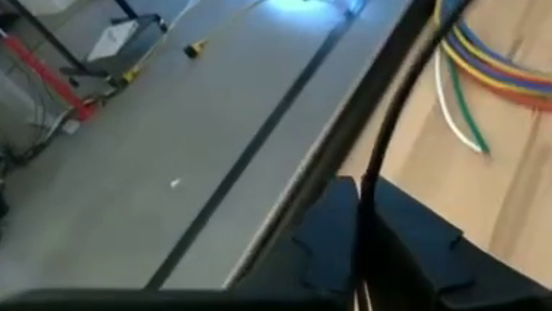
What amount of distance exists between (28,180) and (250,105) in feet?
4.769

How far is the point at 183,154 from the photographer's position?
2150 mm

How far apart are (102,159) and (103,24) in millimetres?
1469

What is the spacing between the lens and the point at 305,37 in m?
2.316

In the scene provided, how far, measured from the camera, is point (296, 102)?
6.521ft

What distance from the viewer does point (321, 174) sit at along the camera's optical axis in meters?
0.406

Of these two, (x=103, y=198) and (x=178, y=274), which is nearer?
(x=178, y=274)

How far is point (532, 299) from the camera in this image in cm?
3.6

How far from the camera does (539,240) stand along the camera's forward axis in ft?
0.951

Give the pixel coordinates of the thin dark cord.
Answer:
(398, 99)

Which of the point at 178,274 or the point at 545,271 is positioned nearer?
the point at 545,271

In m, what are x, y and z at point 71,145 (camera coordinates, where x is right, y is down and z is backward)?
(-1.166, -0.064, -2.799)

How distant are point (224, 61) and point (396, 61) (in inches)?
85.53

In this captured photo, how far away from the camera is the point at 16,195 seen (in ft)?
8.899

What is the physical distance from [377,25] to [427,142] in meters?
1.825

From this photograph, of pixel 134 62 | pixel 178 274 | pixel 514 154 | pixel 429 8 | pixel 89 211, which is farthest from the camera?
pixel 134 62

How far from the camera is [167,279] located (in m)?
1.679

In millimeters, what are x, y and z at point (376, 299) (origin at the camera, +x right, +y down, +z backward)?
(19, 27, -89)
